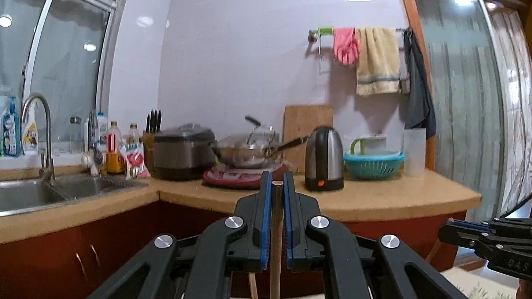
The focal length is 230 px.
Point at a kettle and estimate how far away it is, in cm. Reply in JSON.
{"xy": [323, 146], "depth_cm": 74.2}
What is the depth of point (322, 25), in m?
1.186
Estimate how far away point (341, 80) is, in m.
1.151
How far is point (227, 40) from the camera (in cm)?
134.5
